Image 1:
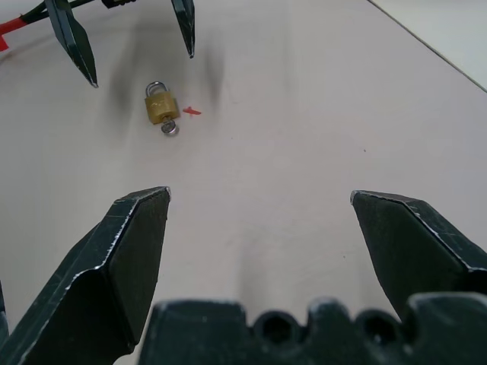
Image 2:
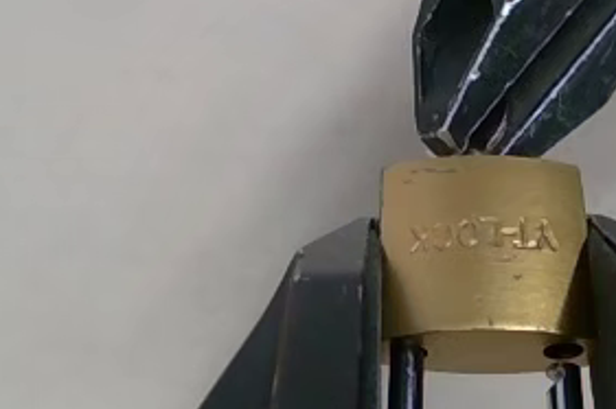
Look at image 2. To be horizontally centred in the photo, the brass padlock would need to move left.
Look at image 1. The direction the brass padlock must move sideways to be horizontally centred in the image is right.
